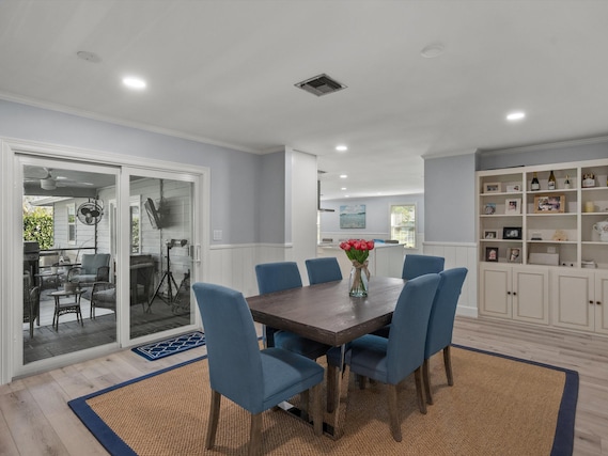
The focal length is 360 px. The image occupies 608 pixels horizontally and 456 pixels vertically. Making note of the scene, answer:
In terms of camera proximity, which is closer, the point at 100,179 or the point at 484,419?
the point at 484,419

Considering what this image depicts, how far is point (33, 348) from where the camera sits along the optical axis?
3356 mm

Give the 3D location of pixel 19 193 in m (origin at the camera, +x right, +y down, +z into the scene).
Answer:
(-2.41, -0.29, 3.11)

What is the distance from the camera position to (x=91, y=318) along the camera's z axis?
3892 millimetres

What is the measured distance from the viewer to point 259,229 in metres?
5.12

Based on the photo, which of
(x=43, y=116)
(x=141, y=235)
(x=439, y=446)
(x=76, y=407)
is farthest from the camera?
(x=141, y=235)

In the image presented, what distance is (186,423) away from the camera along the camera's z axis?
2365mm

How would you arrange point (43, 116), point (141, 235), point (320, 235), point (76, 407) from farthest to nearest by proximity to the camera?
1. point (320, 235)
2. point (141, 235)
3. point (43, 116)
4. point (76, 407)

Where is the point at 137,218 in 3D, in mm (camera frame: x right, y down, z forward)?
(-1803, -105, 3924)

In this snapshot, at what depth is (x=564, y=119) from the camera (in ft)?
11.4

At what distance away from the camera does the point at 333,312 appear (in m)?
2.31

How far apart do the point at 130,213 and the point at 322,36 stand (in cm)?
281

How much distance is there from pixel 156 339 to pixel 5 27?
121 inches

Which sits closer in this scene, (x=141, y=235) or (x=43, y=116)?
(x=43, y=116)

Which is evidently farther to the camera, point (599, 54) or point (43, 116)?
point (43, 116)

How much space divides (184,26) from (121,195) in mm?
2284

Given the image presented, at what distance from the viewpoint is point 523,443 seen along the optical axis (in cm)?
206

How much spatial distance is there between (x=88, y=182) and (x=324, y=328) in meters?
2.95

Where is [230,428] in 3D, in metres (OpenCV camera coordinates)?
(-0.47, 1.28, 2.29)

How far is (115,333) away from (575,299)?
17.4 ft

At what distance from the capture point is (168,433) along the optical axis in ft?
7.40

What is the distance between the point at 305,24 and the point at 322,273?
238cm

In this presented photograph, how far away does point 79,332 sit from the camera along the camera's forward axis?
12.6 feet
